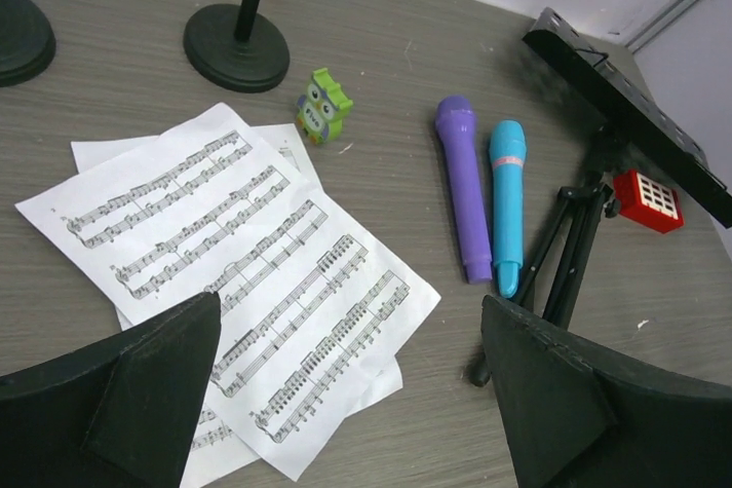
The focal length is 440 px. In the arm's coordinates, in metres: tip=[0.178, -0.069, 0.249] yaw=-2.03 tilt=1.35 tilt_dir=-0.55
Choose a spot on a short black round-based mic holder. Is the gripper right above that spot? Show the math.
Short black round-based mic holder: at (234, 43)
Spot straight below the gripper: (234, 397)
Offset right in the picture ≈ -0.046 m
Offset up in the picture ≈ 0.349 m
Picture right, in the arm's axes = (cos(yaw), sin(yaw)) = (cos(-2.03), sin(-2.03)) = (-0.443, -0.896)
Picture up, in the arm's axes = (-sin(yaw), cos(yaw)) = (0.896, -0.443)
Move = offset right · picture right + offset up · picture up = -0.046 · (-0.443, -0.896) + 0.349 · (0.896, -0.443) = (0.333, -0.113) m
Goal = tip + move = (0.178, -0.069) + (0.333, -0.113) = (0.511, -0.182) m
Distance to move = √(0.333² + (-0.113)²) = 0.352 m
Lined up (within 0.02 m)? 0.352 ≥ 0.02, so no
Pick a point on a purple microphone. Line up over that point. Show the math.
Purple microphone: at (455, 117)
Spot straight below the gripper: (234, 397)
Offset right in the picture ≈ 0.209 m
Offset up in the picture ≈ 0.321 m
Picture right, in the arm's axes = (cos(yaw), sin(yaw)) = (cos(-2.03), sin(-2.03)) = (-0.443, -0.896)
Picture up, in the arm's axes = (-sin(yaw), cos(yaw)) = (0.896, -0.443)
Move = offset right · picture right + offset up · picture up = 0.209 · (-0.443, -0.896) + 0.321 · (0.896, -0.443) = (0.195, -0.329) m
Goal = tip + move = (0.178, -0.069) + (0.195, -0.329) = (0.373, -0.398) m
Distance to move = √(0.195² + (-0.329)²) = 0.382 m
Already lined up (within 0.02 m)? 0.382 ≥ 0.02, so no
